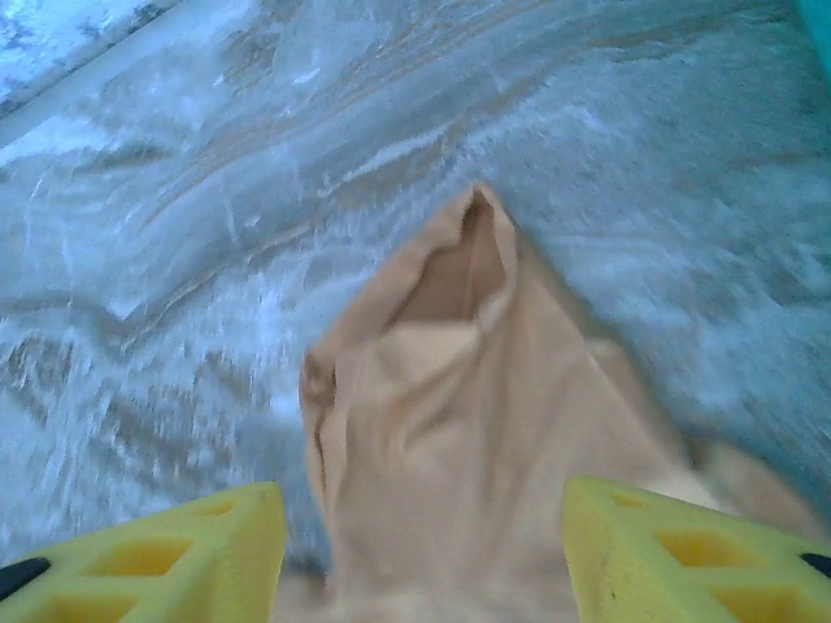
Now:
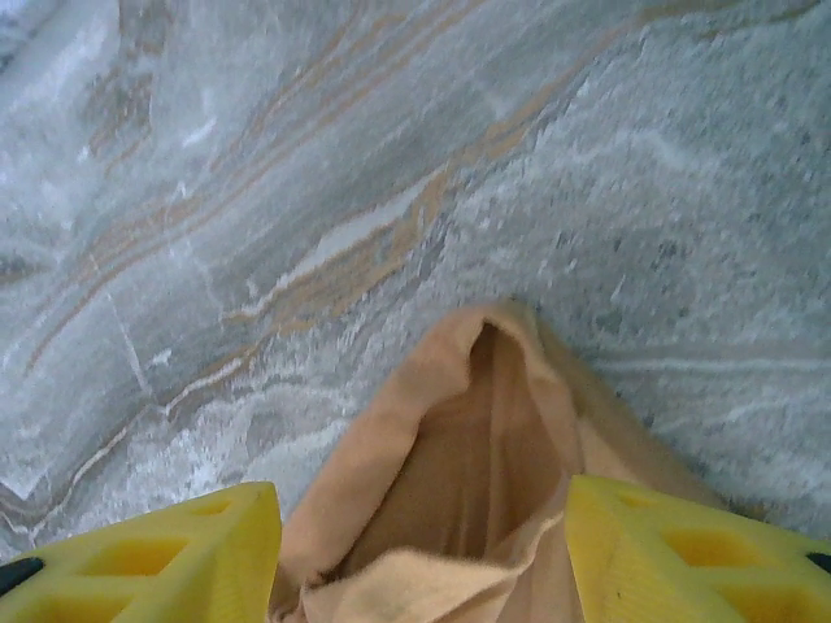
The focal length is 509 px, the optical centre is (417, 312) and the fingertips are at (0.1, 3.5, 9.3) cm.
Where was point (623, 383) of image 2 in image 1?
[550, 251]
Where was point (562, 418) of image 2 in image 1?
[512, 254]
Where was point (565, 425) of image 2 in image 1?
[513, 258]
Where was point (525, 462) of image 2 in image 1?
[487, 280]
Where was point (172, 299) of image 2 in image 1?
[266, 182]
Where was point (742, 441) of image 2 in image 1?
[613, 288]
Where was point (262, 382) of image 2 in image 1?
[322, 241]
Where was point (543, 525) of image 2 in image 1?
[493, 302]
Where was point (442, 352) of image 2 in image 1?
[445, 220]
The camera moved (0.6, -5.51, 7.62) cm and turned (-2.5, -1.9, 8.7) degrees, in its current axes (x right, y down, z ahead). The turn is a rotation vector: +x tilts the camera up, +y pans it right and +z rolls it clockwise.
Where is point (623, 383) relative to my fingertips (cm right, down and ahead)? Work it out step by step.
Match in image 1: (550, 251)
Lens distortion: small
Without the rotation = (550, 251) rotated by (2.5, 1.9, -8.7) degrees = (556, 207)
Parallax in y = 207 - 383 = -176 px
Pixels from centre = 207 - 312 = -105 px
Depth = (focal length · move down - pixels from centre · move ahead) / parallax = (509 · (-5.51) - (-105) · 7.62) / (-176) = (-2804.59 - (-800.1)) / (-176) = -2004.49 / (-176) = 11.4 cm
Right of the camera = (x - centre x) · depth / focal length = (623 - 417) · 11.4 / 509 = 4.6 cm
Down from the camera = (y - centre y) · depth / focal length = (383 - 312) · 11.4 / 509 = 1.6 cm
From the fingertips = (right, down, depth) - fingertips = (4.6, 1.6, 11.4) - (0.1, 3.5, 9.3) = (4.5, -1.9, 2.1) cm
Is that point where the fingertips would close? no
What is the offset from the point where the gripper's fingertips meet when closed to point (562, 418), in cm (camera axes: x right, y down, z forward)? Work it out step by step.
Match in image 1: (512, 254)
Lens distortion: small
Without the rotation = (512, 254) rotated by (2.5, 1.9, -8.7) degrees = (518, 216)
Parallax in y = 216 - 418 = -202 px
Pixels from centre = 216 - 312 = -96 px
Depth = (focal length · move down - pixels from centre · move ahead) / parallax = (509 · (-5.51) - (-96) · 7.62) / (-202) = (-2804.59 - (-731.52)) / (-202) = -2073.07 / (-202) = 10.3 cm
Right of the camera = (x - centre x) · depth / focal length = (562 - 417) · 10.3 / 509 = 2.9 cm
Down from the camera = (y - centre y) · depth / focal length = (418 - 312) · 10.3 / 509 = 2.1 cm
From the fingertips = (right, down, depth) - fingertips = (2.9, 2.1, 10.3) - (0.1, 3.5, 9.3) = (2.8, -1.4, 1.0) cm
Is that point where the fingertips would close? maybe
